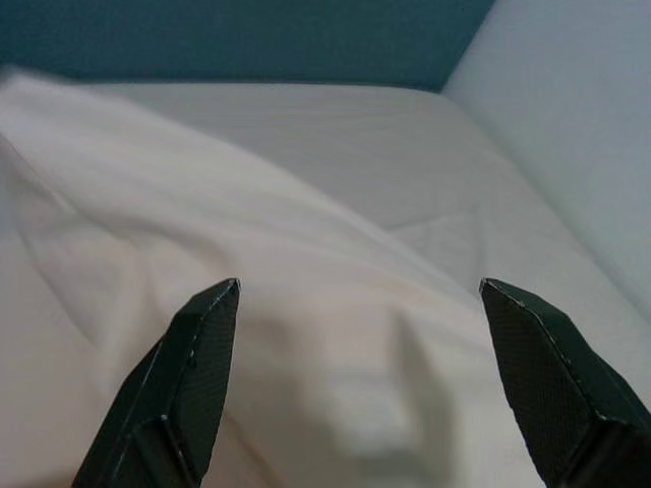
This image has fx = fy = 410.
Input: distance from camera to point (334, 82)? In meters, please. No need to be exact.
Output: 0.88 m
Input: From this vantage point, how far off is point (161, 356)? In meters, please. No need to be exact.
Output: 0.08 m
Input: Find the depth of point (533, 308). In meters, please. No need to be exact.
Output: 0.09 m
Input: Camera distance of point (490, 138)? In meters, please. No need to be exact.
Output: 0.90 m
